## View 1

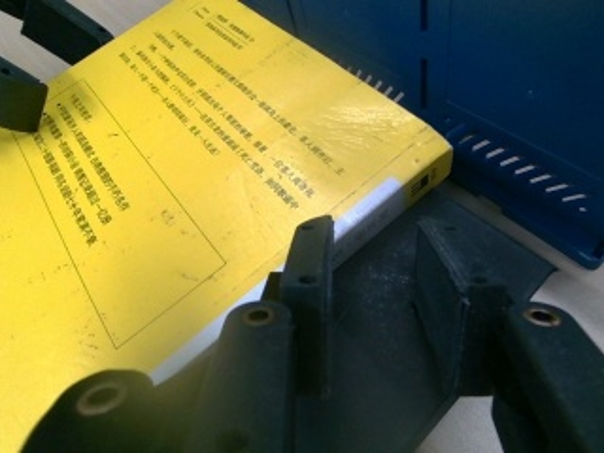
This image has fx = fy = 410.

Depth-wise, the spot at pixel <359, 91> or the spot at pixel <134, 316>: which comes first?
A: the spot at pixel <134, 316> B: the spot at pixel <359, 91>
A
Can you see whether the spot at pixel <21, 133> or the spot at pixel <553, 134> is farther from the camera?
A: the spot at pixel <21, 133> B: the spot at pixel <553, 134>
A
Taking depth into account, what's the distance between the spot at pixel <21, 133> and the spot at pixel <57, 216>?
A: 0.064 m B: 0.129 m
A
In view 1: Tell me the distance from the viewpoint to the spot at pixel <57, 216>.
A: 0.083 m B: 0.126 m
B
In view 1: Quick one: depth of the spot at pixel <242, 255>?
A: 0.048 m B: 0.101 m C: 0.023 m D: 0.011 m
B
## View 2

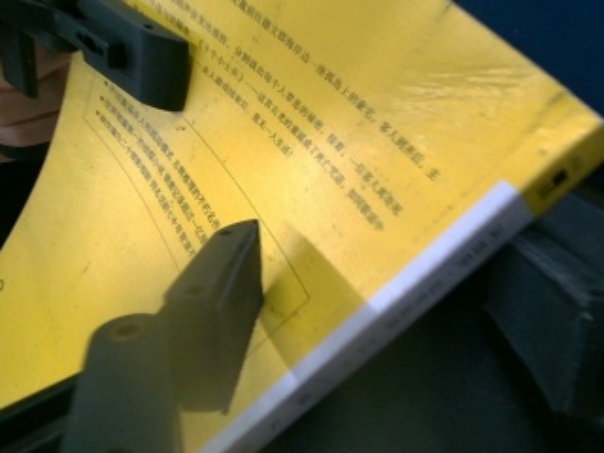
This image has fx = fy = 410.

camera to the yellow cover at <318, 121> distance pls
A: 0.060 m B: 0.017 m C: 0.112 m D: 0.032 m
C
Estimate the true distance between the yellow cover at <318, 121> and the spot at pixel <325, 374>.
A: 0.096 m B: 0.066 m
B
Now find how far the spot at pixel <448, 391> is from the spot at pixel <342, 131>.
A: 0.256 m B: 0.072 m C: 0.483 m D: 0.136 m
B
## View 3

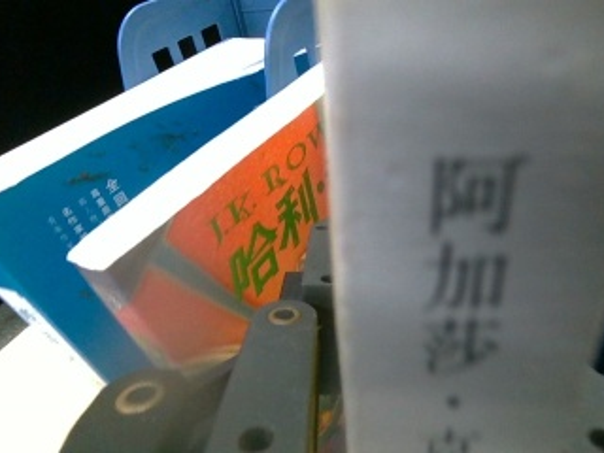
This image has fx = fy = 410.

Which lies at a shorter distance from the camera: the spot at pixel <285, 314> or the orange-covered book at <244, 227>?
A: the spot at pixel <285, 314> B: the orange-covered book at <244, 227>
A
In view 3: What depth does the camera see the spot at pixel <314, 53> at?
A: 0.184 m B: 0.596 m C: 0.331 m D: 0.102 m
A
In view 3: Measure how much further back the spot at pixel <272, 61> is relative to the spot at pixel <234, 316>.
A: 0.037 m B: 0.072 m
A
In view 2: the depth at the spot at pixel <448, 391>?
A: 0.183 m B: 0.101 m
B
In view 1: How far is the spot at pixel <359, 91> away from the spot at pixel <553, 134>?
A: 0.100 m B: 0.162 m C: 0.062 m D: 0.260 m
C
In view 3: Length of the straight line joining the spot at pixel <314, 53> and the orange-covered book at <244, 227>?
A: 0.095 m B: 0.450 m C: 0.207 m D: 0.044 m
A
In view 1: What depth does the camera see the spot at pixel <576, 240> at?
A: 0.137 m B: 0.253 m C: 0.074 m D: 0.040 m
A
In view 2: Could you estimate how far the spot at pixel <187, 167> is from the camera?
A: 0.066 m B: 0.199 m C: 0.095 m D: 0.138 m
D
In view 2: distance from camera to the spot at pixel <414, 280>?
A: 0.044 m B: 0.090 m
B
